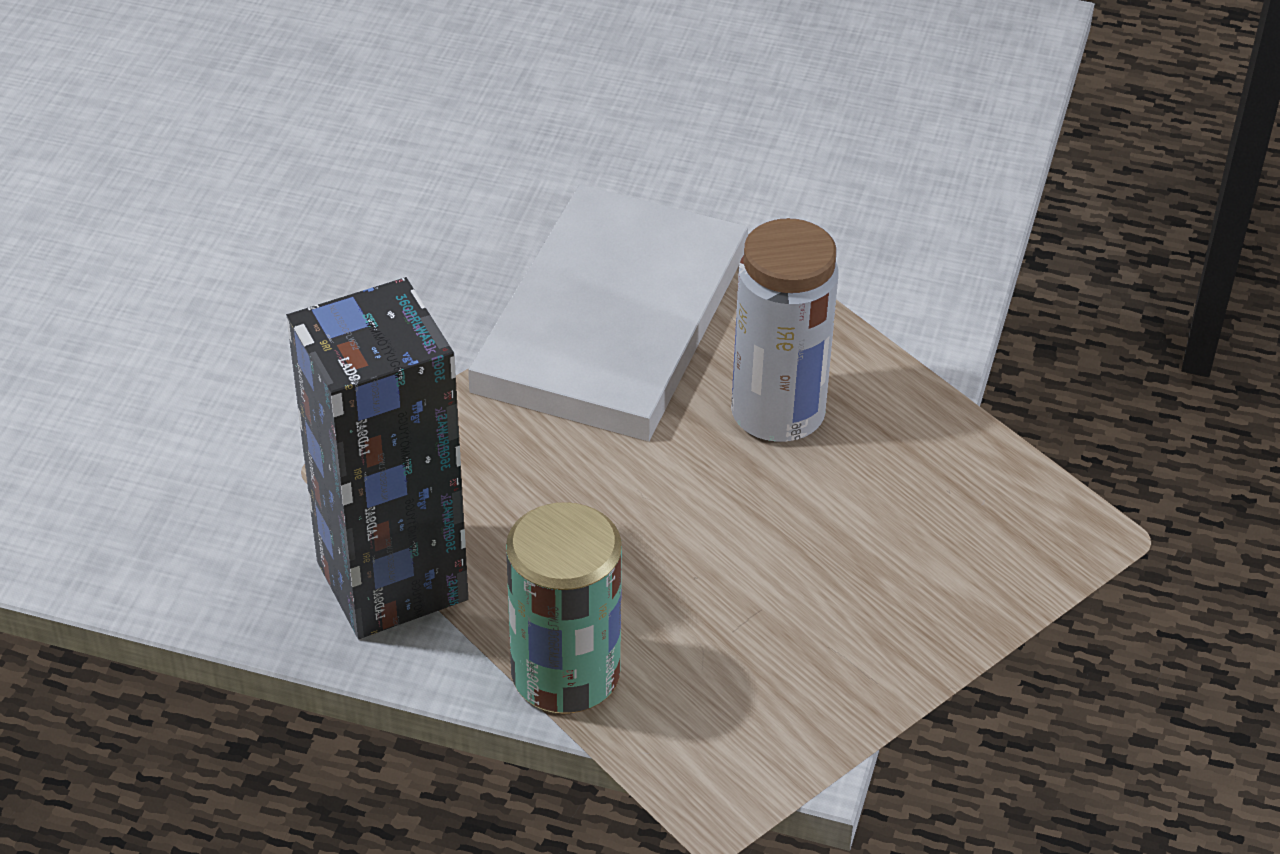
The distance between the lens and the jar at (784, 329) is 5.0 feet.
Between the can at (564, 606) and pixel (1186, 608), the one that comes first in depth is the can at (564, 606).
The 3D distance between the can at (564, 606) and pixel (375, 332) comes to 0.6 feet.
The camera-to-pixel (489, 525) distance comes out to 5.1 feet.
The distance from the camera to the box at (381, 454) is 4.6 feet.
